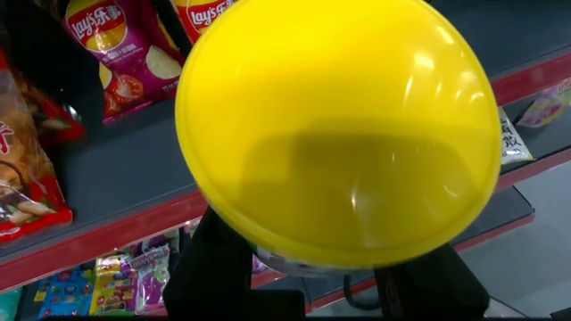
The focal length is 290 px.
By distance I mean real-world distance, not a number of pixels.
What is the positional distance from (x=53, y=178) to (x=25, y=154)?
0.134ft

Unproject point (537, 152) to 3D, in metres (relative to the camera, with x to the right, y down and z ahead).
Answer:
(0.656, -0.035, 0.736)

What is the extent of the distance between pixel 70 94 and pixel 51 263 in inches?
11.30

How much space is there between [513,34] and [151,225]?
0.530 m

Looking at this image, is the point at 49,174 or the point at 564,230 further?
the point at 564,230

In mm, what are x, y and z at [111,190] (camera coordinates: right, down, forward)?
(-216, 31, 367)

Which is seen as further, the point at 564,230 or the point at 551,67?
the point at 564,230

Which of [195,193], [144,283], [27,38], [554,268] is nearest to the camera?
[195,193]

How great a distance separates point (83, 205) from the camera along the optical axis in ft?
1.191

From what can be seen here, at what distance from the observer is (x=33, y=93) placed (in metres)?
0.421

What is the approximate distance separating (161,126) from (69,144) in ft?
0.490

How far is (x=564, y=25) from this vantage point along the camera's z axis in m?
0.374

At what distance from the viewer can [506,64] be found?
0.351 meters

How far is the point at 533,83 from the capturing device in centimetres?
35.3

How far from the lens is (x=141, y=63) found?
400 mm

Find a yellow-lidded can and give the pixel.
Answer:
(339,125)

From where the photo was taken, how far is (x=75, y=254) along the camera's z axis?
0.351 meters

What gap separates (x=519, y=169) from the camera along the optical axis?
2.367 feet
